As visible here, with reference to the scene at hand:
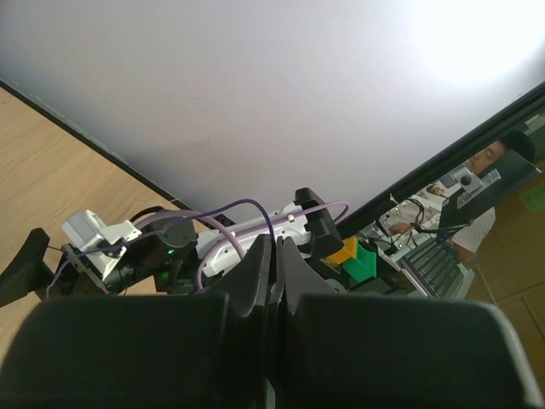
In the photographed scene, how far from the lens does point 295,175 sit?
91.5 centimetres

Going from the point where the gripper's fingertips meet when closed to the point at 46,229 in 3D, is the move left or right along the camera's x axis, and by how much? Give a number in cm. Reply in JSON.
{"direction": "left", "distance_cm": 45.2}

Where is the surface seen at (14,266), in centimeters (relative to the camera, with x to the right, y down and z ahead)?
(-29.1, 6.8, 37.1)

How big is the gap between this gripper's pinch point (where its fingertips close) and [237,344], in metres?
0.099

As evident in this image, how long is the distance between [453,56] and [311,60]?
0.962 ft

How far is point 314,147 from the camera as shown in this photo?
853 mm

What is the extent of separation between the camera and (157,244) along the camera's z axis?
0.413m

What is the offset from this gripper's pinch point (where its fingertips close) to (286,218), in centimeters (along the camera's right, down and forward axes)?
(2.7, 0.3, 37.6)

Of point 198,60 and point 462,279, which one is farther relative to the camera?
point 462,279

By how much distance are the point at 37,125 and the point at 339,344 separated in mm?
960

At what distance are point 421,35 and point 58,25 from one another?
0.794 m

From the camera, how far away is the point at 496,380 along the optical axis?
0.029m

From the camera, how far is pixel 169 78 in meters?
0.789

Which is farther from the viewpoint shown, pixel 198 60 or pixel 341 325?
pixel 198 60

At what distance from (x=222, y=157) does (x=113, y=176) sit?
0.928 ft

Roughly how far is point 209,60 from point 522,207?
3.444 meters

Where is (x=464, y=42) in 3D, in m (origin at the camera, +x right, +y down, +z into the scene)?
(0.386, -0.329, 0.664)

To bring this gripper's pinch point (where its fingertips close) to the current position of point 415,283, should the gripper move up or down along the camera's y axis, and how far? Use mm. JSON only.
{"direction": "down", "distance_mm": 161}

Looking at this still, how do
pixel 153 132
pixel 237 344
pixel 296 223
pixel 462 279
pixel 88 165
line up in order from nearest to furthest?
pixel 237 344, pixel 296 223, pixel 88 165, pixel 153 132, pixel 462 279

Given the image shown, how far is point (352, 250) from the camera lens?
1.244 metres

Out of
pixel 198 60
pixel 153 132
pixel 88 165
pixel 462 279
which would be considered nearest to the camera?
pixel 198 60

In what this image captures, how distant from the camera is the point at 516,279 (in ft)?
9.385

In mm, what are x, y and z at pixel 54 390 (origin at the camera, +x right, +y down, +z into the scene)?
(-19, 16, 29)

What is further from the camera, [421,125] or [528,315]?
[528,315]

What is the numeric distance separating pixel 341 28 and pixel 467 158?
0.424 m

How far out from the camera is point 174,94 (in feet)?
2.662

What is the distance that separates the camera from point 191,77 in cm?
78.0
